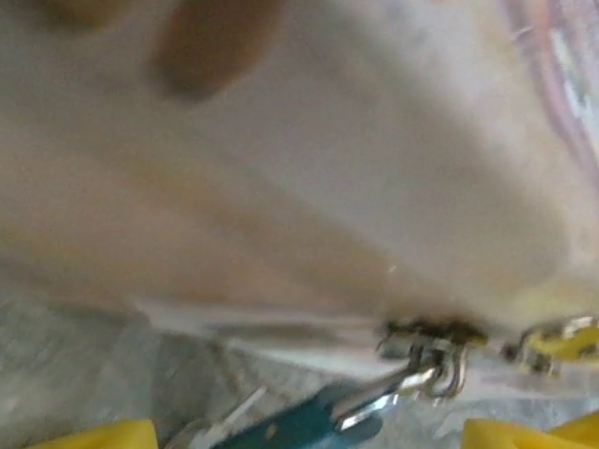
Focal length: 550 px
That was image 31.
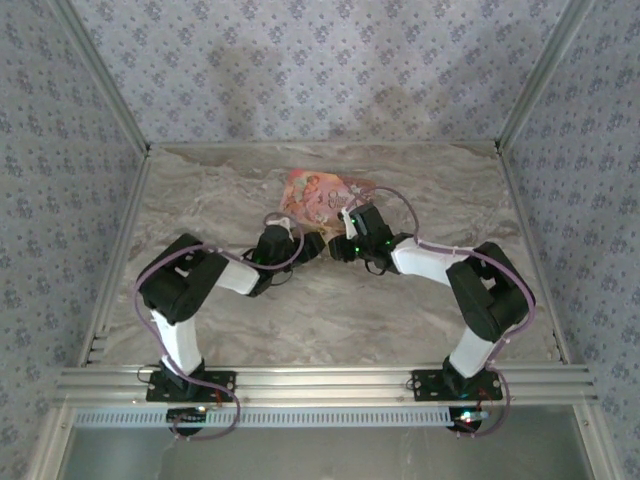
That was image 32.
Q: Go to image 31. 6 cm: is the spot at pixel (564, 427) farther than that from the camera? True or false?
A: true
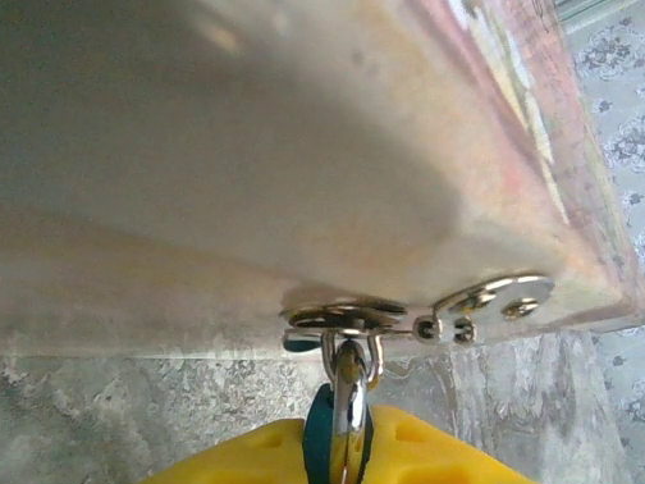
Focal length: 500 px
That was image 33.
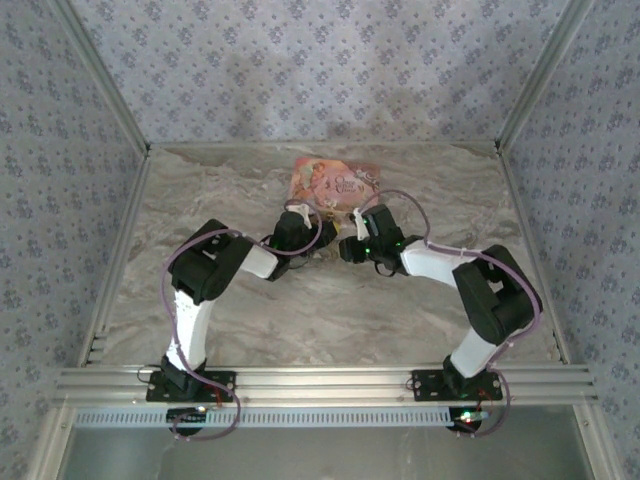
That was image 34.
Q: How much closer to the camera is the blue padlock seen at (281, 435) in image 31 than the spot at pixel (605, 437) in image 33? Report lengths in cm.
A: 36.5 cm
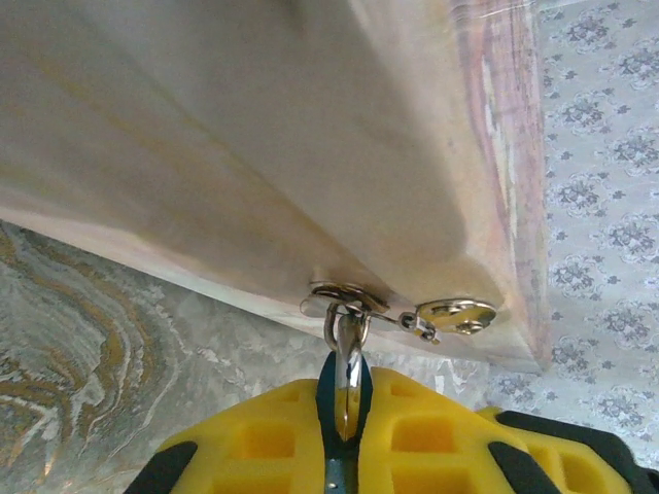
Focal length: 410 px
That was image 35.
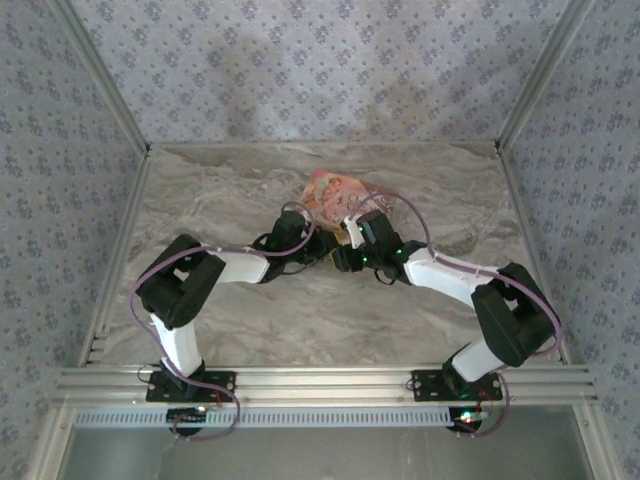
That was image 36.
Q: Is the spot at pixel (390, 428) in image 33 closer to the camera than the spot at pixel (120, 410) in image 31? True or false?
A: true
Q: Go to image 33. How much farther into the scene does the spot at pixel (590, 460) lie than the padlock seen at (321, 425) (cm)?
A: around 30.5 cm
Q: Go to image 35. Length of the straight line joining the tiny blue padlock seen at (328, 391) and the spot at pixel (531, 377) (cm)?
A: around 61.5 cm
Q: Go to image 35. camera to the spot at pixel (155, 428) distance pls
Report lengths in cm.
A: around 12.6 cm
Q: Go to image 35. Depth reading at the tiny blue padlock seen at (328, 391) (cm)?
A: around 7.9 cm
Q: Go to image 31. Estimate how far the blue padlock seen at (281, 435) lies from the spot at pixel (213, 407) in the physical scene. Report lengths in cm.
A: around 3.3 cm
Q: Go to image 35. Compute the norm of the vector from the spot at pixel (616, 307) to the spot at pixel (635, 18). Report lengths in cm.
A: around 39.2 cm
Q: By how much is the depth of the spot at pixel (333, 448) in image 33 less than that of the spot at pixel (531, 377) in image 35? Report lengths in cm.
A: 52.1 cm
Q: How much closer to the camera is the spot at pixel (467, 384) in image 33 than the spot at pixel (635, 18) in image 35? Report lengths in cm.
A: 30.3 cm
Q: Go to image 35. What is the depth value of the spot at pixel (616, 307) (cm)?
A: around 54.3 cm
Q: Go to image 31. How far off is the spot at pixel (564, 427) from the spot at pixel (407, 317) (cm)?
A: around 7.9 cm
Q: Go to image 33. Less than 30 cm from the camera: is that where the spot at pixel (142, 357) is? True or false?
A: true
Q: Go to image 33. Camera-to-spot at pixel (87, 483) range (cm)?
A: around 9.0 cm
